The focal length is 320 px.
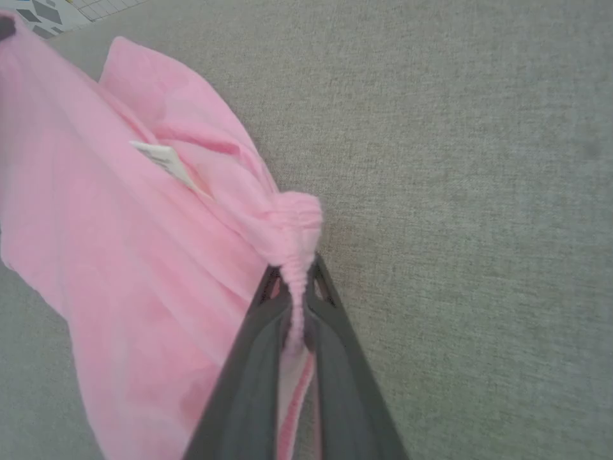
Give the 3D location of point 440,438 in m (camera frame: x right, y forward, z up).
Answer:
(0.050, 0.120, -0.078)

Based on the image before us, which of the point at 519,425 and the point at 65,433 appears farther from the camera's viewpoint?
the point at 65,433

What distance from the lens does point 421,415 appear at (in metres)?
0.124

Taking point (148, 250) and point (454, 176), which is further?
point (148, 250)

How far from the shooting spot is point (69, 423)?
0.200 m

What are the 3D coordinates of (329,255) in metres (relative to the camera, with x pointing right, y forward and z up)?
(0.011, 0.153, -0.012)

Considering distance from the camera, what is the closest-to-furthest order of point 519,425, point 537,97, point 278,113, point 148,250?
point 519,425 < point 537,97 < point 148,250 < point 278,113

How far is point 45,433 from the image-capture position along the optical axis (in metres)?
0.210

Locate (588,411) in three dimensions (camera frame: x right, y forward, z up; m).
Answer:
(0.094, 0.107, -0.060)

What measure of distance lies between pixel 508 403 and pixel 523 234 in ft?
0.205

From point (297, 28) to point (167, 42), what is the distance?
0.133 metres

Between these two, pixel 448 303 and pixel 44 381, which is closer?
pixel 448 303

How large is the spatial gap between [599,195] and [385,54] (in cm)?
11.9

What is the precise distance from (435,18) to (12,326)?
381 millimetres

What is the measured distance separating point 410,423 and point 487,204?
9.3 cm

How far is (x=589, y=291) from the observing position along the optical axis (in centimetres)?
11.5

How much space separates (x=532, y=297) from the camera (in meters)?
0.120

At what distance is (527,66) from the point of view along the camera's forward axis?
145 millimetres

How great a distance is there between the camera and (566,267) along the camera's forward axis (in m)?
0.119

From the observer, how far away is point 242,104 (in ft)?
0.670

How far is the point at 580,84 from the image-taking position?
0.443 feet

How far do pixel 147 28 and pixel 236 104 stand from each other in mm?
180

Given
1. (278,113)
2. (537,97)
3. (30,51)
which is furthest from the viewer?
(30,51)
